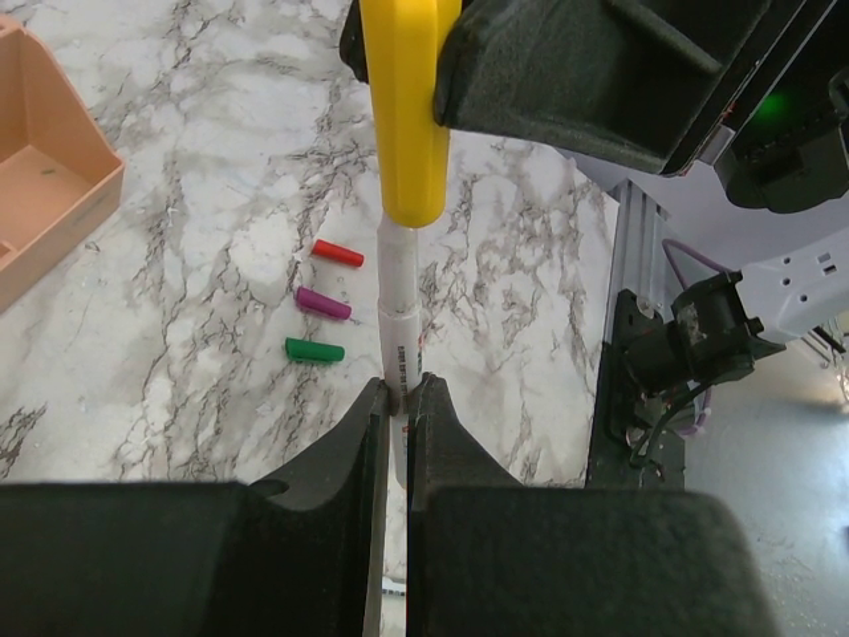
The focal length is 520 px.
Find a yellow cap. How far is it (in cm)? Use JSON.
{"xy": [405, 32], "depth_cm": 6.0}
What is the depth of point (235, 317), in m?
0.348
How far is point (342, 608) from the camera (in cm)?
6.2
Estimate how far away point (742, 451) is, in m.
0.610
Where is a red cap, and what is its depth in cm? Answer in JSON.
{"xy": [323, 248], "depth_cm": 39.9}
